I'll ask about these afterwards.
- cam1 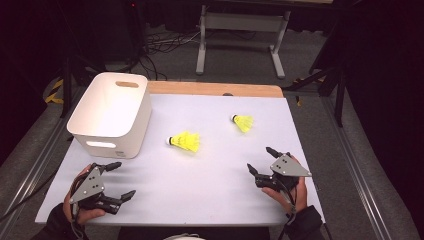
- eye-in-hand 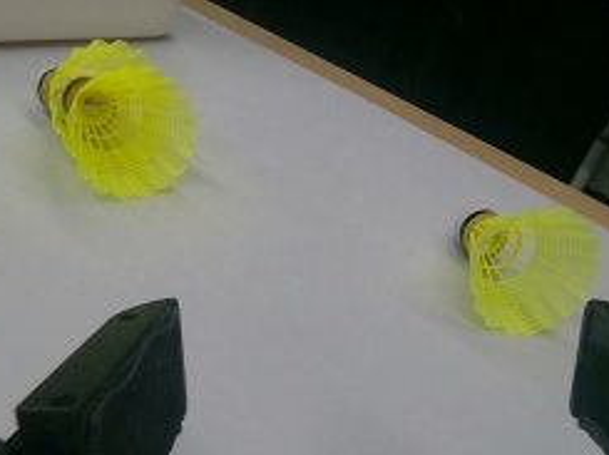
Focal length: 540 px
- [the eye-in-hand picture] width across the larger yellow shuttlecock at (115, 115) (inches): 2.5
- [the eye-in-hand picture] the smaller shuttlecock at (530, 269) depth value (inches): 11.1
